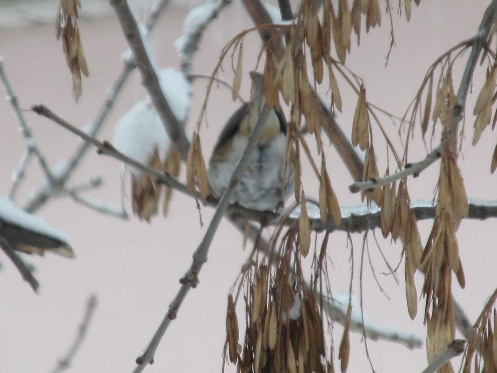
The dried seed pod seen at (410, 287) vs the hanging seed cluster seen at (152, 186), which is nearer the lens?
Looks like the dried seed pod.
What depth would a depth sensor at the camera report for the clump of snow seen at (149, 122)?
Approximately 26.7 inches.
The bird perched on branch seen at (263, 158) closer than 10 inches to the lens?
Nope.
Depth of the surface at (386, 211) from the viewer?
Looks like 19.0 inches.
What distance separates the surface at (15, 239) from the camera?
It's roughly 23.9 inches from the lens.
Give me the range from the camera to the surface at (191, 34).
It's about 30.3 inches away.
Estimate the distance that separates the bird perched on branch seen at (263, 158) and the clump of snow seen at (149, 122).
Approximately 4.2 inches.
